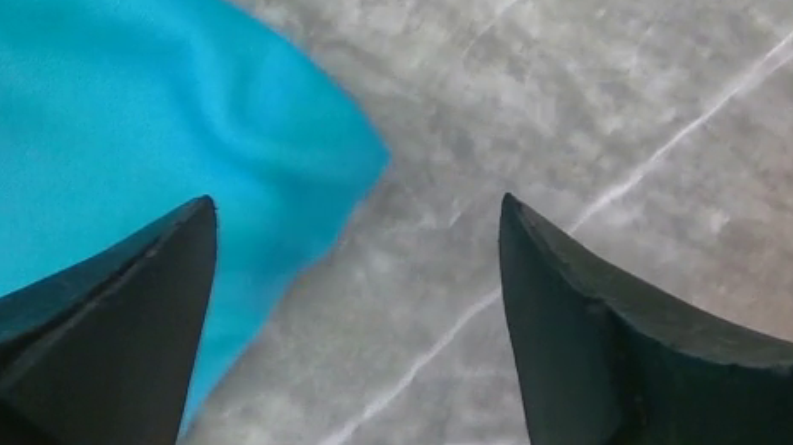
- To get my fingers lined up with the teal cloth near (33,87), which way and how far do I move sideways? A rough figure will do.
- 3 in to the left.
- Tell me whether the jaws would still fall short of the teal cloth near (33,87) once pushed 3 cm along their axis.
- Yep.
